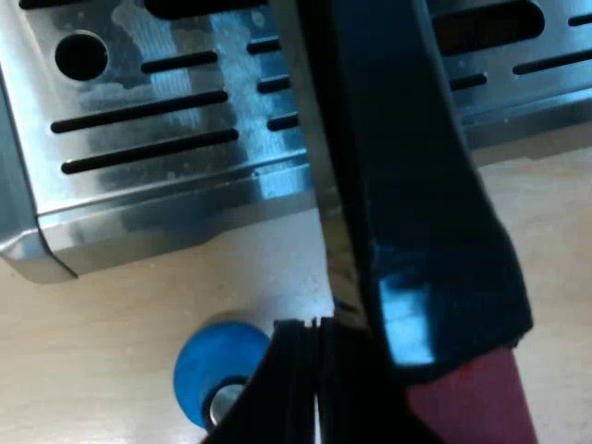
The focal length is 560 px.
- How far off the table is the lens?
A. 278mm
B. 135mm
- A.
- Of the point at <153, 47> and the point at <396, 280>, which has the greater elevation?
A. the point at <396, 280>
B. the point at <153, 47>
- A.
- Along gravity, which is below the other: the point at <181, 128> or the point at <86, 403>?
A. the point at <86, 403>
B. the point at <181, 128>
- A.
